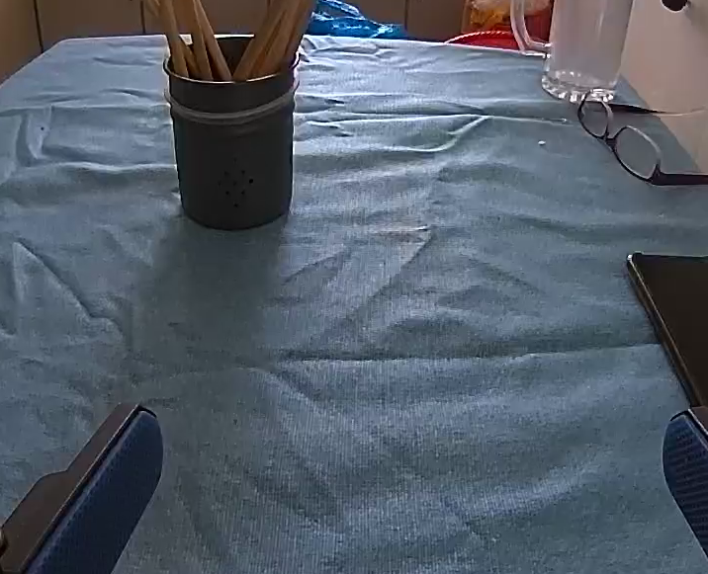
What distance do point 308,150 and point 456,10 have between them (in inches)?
48.33

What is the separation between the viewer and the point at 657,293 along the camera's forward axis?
324 mm

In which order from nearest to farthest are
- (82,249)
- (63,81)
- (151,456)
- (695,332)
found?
(151,456) → (695,332) → (82,249) → (63,81)

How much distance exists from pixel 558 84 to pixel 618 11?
0.101 metres

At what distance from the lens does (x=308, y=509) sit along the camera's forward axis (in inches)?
9.17

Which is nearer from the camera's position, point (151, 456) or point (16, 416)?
point (151, 456)

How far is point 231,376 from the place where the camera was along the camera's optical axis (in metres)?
0.285

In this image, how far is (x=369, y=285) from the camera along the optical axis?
13.44 inches

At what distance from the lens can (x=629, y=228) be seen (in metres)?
0.390

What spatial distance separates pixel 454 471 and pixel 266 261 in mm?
171

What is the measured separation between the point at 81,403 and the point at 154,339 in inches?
2.12

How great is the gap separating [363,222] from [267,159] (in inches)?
2.97

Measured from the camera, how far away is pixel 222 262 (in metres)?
0.353

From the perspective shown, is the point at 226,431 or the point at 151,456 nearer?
the point at 151,456

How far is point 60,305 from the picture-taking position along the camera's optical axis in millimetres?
318

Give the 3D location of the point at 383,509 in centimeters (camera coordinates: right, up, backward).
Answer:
(1.0, -9.0, -23.3)

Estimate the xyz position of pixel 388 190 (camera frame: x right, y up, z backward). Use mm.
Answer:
(24, 67, -420)

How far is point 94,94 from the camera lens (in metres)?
0.546

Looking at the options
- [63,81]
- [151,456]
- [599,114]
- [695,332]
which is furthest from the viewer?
[63,81]

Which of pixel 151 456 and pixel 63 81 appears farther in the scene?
pixel 63 81

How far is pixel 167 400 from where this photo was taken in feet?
0.893

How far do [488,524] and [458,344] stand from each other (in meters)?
0.103

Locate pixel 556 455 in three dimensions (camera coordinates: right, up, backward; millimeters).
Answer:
(88, -76, -251)
